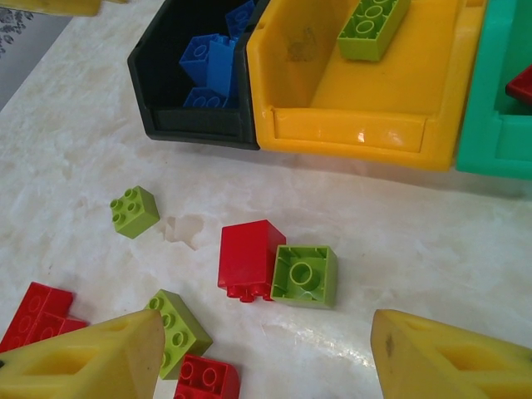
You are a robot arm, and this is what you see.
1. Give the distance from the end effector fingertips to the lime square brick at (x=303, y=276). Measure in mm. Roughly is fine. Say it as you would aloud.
One hundred two millimetres.
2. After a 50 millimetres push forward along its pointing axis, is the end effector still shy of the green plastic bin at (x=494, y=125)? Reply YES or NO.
YES.
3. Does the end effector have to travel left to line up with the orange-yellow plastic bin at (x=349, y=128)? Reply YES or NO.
NO.
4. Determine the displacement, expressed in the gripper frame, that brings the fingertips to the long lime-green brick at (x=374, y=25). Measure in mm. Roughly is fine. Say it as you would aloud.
Eighty millimetres right / eighty-six millimetres up / two hundred four millimetres forward.
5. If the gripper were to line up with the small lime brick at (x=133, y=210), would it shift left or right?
Left.
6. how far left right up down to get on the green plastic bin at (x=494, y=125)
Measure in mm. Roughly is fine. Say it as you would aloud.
One hundred four millimetres right / forty millimetres up.
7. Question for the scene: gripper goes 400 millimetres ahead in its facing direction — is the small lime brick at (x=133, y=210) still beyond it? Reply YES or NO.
NO.
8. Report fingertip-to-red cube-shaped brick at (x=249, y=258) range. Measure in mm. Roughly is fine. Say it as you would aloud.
Ninety-eight millimetres.
